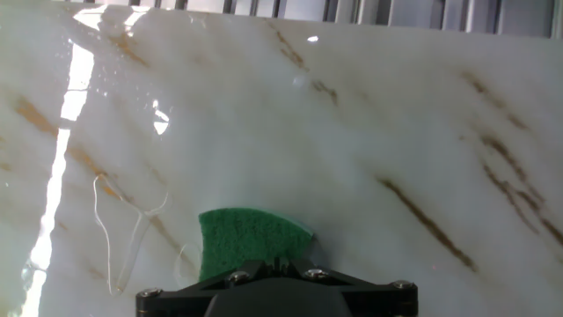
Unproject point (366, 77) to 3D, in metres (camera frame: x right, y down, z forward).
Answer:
(0.061, -0.057, 0.295)

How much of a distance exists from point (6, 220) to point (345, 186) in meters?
0.270

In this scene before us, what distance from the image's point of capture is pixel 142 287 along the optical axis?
0.988 feet

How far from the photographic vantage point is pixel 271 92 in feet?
0.993

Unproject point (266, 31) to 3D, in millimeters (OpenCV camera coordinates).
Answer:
(-13, -95, 308)

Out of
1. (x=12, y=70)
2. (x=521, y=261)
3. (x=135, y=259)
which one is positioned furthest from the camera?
(x=12, y=70)

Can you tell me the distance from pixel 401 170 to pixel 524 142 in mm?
86

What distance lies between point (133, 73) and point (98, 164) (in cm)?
7.7

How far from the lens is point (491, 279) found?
0.900ft

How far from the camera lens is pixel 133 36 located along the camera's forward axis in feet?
1.048

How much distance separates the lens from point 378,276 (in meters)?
0.283

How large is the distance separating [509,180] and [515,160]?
0.014 metres

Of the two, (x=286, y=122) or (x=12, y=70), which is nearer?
(x=286, y=122)

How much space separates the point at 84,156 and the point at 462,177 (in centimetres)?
28.6

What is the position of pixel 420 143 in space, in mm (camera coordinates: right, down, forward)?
(99, -8, 287)

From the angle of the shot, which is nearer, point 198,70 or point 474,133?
point 474,133

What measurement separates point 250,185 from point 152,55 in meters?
0.130

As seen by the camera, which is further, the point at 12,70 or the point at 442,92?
the point at 12,70

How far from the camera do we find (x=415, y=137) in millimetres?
288

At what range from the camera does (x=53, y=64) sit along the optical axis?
325 mm

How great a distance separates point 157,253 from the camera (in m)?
0.302

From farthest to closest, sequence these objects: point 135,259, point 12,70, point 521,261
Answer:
point 12,70 > point 135,259 > point 521,261

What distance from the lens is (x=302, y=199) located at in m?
0.293
